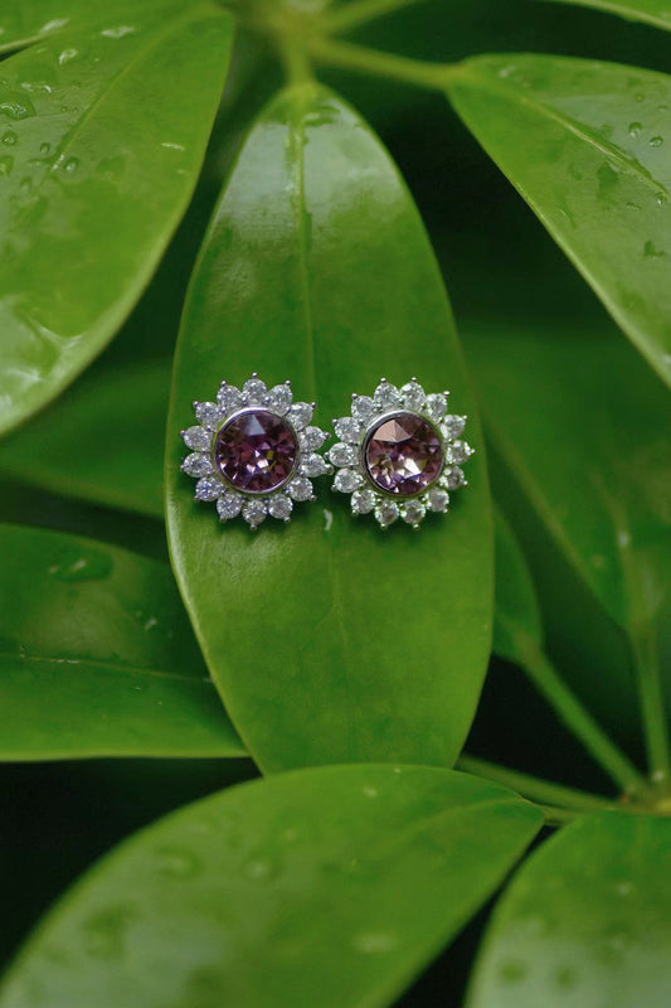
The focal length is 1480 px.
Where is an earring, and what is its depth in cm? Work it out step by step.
Location: (254, 451)
Opposite edges: (244, 383), (263, 521)
Size in pixels = sqrt((263 - 244)^2 + (521 - 383)^2) = 139 px
True size: about 1.3 cm
Depth = focal length * true size / size in pixels = 1480 * 1.3 / 139 = 13.8 cm
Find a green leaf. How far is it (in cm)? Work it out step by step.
Location: (327, 571)
Opposite edges: (297, 92), (353, 757)
Size in pixels = sqrt((353 - 297)^2 + (757 - 92)^2) = 667 px
True size: about 6.2 cm
Depth = focal length * true size / size in pixels = 1480 * 6.2 / 667 = 13.8 cm
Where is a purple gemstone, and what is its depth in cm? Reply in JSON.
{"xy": [403, 455], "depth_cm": 14.3}
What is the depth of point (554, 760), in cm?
18.3
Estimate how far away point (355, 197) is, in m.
0.14
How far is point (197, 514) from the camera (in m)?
0.14
